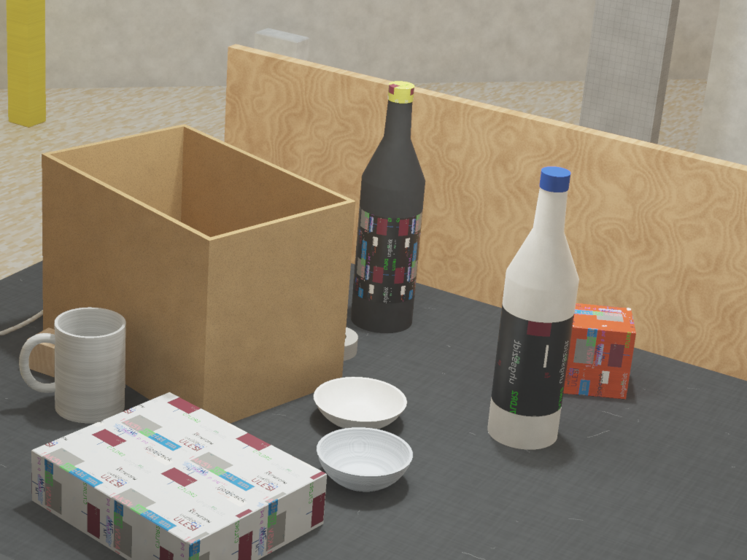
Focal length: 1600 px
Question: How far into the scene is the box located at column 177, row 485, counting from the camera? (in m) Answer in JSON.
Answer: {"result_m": 1.48}

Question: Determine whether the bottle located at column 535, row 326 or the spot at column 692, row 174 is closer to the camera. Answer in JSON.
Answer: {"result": "bottle located at column 535, row 326"}

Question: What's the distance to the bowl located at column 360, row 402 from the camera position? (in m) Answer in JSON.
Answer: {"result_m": 1.76}

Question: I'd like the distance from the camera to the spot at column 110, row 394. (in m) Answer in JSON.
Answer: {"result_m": 1.68}

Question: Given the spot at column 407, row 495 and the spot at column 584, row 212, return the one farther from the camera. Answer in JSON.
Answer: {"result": "spot at column 584, row 212"}

